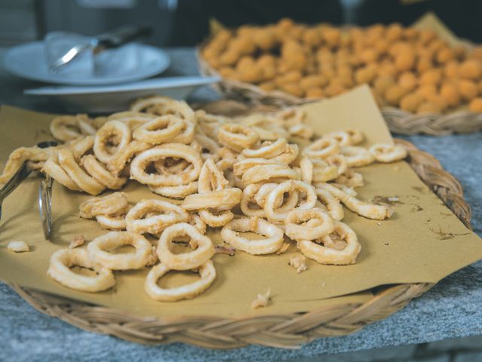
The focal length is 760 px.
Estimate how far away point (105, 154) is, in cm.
76.2
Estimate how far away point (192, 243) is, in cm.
66.9
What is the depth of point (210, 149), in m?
0.80
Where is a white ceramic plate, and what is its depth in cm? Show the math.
Pixel: (120, 93)
Edge pixels: (25, 93), (218, 80)
Size in pixels = √((218 - 25)² + (93 - 80)²) = 193 px
Real size ≈ 22.6 cm
Distance = focal length × real size / size in pixels = 760 × 22.6 / 193 = 89.0 cm
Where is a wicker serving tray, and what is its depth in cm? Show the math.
Pixel: (260, 326)
Edge pixels: (35, 307), (468, 224)
Size in pixels = √((468 - 35)² + (307 - 224)²) = 441 px
Real size ≈ 34.0 cm
Distance = focal length × real size / size in pixels = 760 × 34.0 / 441 = 58.6 cm
